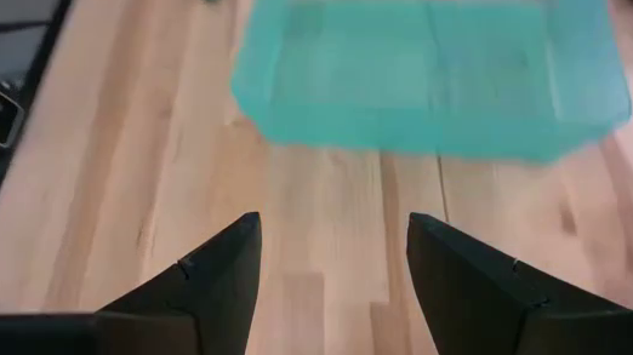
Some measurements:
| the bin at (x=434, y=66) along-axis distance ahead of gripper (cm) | 25.9 |
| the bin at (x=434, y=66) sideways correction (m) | right by 0.102 |
